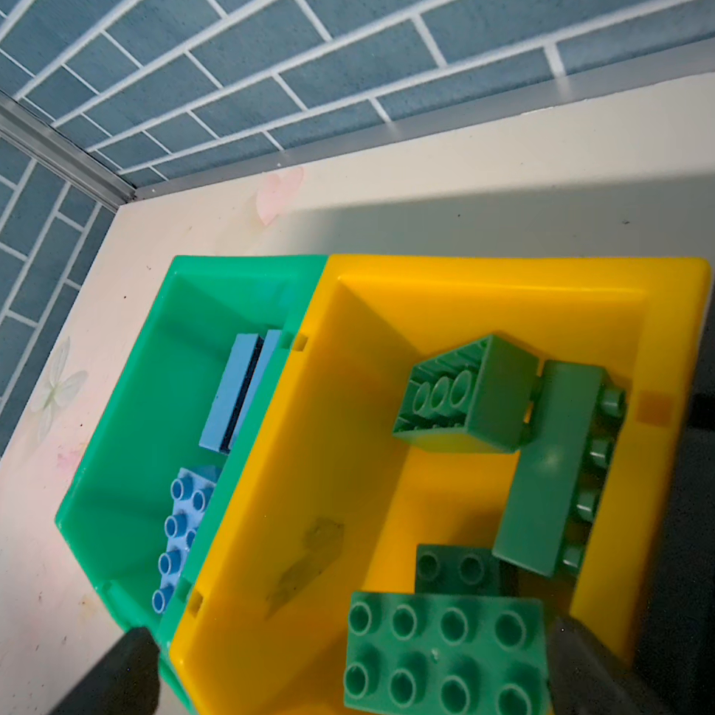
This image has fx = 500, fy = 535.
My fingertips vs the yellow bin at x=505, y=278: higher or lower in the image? lower
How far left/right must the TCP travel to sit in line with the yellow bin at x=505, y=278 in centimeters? 5cm right
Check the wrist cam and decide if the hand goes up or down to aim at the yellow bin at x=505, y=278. up
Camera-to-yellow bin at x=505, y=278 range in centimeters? ~14cm
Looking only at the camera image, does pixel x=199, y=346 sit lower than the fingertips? no
